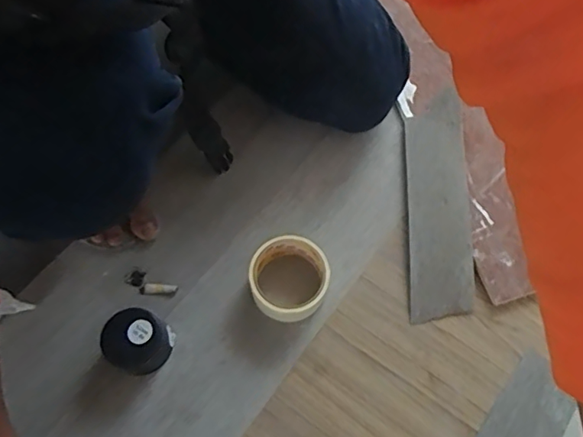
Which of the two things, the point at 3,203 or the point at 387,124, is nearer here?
the point at 3,203

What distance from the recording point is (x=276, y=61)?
584mm

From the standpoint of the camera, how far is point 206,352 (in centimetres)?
59.3

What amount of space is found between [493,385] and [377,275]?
186 millimetres

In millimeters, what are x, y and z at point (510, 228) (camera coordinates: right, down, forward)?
(283, 12, 641)

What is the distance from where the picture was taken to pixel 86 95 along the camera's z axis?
29.7 cm

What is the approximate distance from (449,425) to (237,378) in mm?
244

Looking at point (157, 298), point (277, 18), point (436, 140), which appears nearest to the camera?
point (277, 18)

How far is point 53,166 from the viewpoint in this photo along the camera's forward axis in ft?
1.047

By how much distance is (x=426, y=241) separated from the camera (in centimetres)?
64.1

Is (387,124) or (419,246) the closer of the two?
(419,246)

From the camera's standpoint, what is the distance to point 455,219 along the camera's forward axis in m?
0.650

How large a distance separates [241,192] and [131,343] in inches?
9.14

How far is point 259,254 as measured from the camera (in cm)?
59.3

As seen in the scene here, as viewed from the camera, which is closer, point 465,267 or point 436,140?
point 465,267

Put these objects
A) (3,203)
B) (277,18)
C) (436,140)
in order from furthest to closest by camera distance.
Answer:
(436,140) > (277,18) > (3,203)

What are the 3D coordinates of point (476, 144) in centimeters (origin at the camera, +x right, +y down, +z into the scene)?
(25.7, -10.4, 69.0)

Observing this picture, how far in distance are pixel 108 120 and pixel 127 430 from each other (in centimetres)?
39.3

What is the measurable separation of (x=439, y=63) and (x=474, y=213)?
0.799 feet

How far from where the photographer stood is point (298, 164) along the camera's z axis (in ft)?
2.287

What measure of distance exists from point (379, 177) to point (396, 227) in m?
0.076

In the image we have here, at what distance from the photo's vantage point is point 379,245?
2.130 ft

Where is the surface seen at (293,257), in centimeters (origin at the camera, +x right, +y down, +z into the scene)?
(0.3, 4.9, 64.2)
